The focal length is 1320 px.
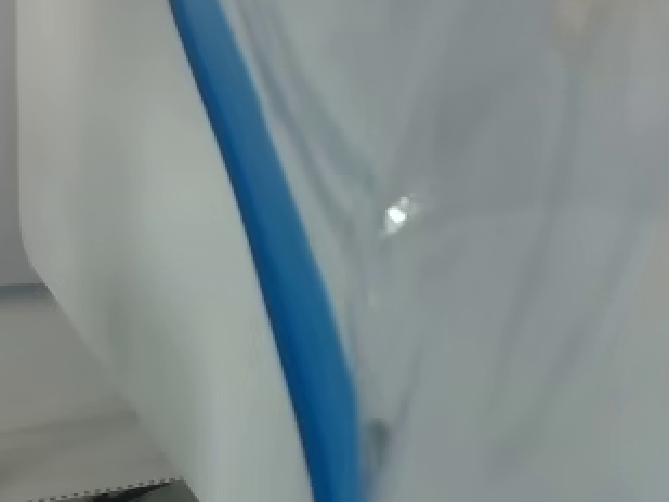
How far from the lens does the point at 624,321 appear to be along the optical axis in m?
0.318

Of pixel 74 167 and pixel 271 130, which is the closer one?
pixel 271 130

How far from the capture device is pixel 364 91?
411 millimetres

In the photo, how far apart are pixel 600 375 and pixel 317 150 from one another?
0.143 m

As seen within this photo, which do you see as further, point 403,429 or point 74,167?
point 74,167

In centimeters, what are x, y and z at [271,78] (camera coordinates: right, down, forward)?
(-2.1, -5.8, 45.5)

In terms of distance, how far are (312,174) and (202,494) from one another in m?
0.188

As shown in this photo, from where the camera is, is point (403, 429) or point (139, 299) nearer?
point (403, 429)

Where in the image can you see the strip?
(267, 221)

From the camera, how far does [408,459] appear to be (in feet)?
1.267

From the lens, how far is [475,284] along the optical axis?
1.201ft

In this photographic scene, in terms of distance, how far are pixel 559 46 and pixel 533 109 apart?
0.059ft

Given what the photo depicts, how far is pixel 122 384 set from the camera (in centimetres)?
64.6

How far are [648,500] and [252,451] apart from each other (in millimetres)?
223

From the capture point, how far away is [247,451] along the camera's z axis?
510 millimetres

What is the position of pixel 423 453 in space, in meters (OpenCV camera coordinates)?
(0.026, 0.059, 0.381)

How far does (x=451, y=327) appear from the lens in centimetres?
37.4

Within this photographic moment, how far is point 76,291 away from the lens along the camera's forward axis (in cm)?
69.5
